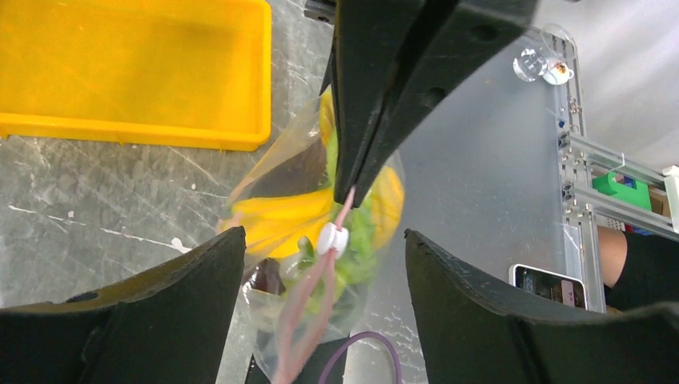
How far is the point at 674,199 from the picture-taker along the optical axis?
28.41 inches

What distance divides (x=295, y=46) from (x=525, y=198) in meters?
0.499

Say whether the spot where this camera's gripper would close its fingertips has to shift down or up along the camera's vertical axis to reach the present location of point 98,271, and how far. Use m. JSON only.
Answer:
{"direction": "down", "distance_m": 0.074}

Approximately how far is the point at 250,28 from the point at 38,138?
335 mm

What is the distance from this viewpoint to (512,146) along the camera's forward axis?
674mm

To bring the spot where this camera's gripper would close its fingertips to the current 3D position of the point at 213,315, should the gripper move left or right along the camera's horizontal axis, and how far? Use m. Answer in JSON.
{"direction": "left", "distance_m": 0.035}

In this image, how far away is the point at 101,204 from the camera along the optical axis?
427 millimetres

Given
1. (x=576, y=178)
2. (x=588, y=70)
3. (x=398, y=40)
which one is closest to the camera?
(x=398, y=40)

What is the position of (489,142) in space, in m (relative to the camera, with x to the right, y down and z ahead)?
(0.289, -0.100, 0.658)

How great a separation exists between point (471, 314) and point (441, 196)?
1.726 ft

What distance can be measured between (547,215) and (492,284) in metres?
0.658

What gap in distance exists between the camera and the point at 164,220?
443mm

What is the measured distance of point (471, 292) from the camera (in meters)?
0.081

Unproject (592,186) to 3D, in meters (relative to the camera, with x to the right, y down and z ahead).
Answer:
(0.533, -0.017, 0.717)

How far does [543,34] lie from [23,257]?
1.061 meters

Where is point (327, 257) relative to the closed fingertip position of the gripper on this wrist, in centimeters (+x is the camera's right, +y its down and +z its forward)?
(0.1, 1.2, 1.0)

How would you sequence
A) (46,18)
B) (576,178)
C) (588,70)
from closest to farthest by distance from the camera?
(46,18), (576,178), (588,70)

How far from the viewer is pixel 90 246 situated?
0.409 meters

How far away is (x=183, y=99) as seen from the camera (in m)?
0.502

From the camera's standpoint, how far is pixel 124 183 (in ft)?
1.454

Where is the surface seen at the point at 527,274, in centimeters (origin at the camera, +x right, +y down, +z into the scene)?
(31.5, 13.5, 57.2)

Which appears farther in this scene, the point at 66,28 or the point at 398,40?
the point at 66,28

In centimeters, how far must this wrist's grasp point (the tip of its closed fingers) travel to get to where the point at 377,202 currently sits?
8.0

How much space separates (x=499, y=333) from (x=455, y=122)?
0.634m

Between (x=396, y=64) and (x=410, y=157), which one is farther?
(x=410, y=157)

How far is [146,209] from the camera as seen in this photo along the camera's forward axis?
441mm

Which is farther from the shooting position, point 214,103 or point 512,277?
point 512,277
